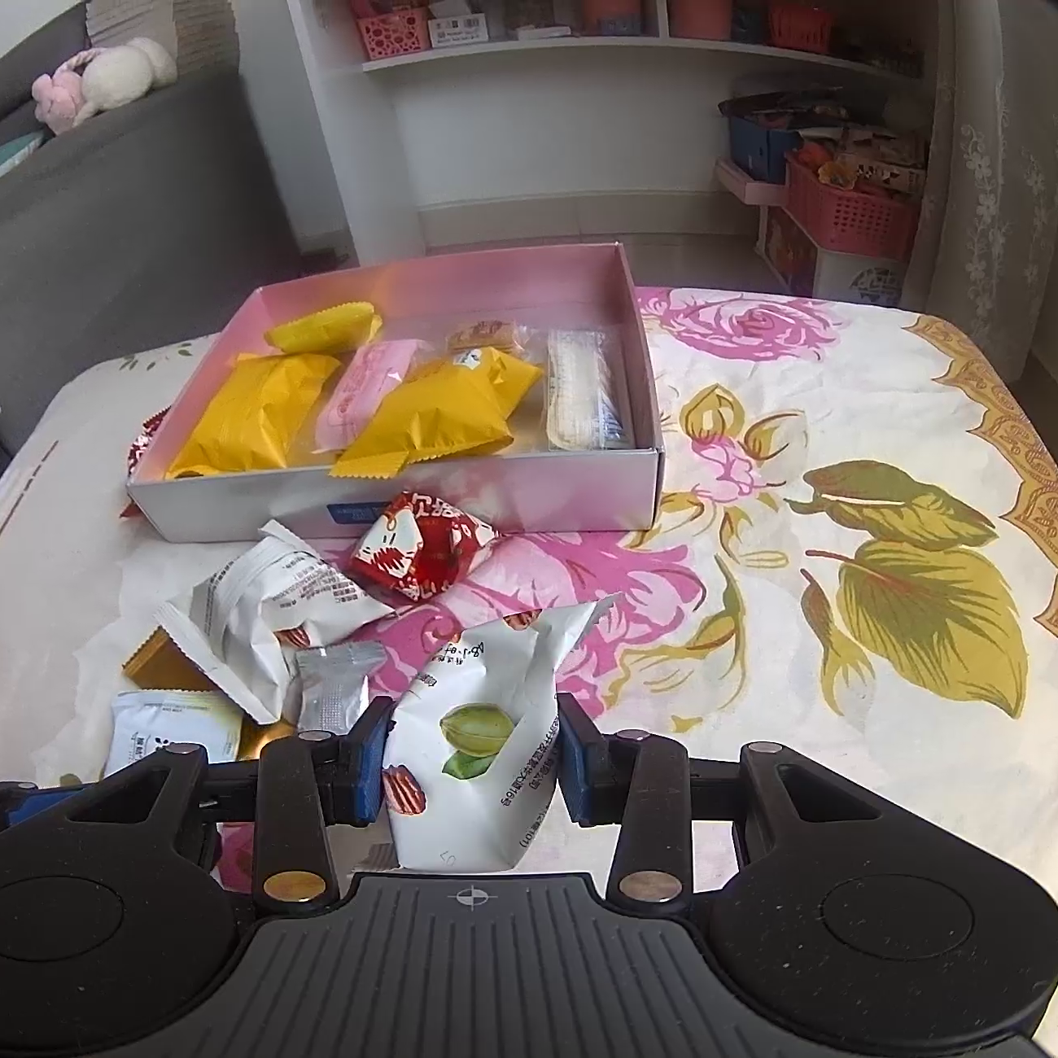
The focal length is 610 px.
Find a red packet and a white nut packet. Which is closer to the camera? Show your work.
Red packet: pixel (425, 546), depth ≈ 23.2 cm
White nut packet: pixel (490, 733), depth ≈ 11.8 cm
Compare the depths: 11.8 < 23.2
Closer to the camera: white nut packet
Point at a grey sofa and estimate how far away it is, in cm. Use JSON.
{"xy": [26, 237], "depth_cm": 44.5}
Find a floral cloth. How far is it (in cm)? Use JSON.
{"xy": [880, 570], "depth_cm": 22.3}
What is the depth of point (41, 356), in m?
0.51
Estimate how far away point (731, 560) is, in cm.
23.9
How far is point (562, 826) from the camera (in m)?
0.19
